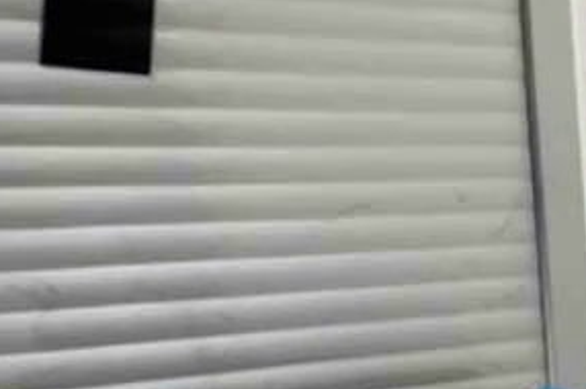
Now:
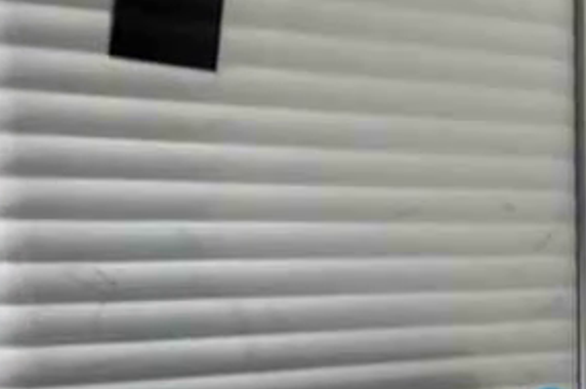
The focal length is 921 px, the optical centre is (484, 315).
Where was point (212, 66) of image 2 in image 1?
[146, 70]
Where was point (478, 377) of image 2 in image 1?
[441, 372]
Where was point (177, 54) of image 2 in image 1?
[109, 60]
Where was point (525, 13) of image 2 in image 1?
[469, 3]
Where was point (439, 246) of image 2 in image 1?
[392, 240]
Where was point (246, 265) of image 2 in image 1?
[192, 266]
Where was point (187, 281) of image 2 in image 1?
[131, 285]
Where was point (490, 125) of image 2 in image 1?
[438, 117]
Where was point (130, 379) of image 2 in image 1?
[77, 386]
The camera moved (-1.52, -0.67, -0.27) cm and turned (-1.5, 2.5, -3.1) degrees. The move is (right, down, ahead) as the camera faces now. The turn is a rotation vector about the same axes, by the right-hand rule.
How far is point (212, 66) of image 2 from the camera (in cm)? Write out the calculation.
In image 1: (146, 70)
Lens distortion: small
With the camera's turn undone = (146, 70) rotated by (1.5, -2.5, 3.1) degrees = (112, 20)
Disparity in x = 112 - 212 = -100 px
Pixels from centre = 112 - 484 = -372 px
Depth = (focal length × move right - pixels from centre × move ahead) / disparity = (921 × (-1.52) - (-372) × (-0.27)) / (-100) = (-1399.92 - 100.44) / (-100) = -1500.36 / (-100) = 15.0 cm
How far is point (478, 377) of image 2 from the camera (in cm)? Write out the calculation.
In image 1: (441, 372)
Lens distortion: small
With the camera's turn undone = (441, 372) rotated by (1.5, -2.5, 3.1) degrees = (398, 344)
Disparity in x = 398 - 478 = -80 px
Pixels from centre = 398 - 484 = -86 px
Depth = (focal length × move right - pixels from centre × move ahead) / disparity = (921 × (-1.52) - (-86) × (-0.27)) / (-80) = (-1399.92 - 23.22) / (-80) = -1423.14 / (-80) = 17.8 cm
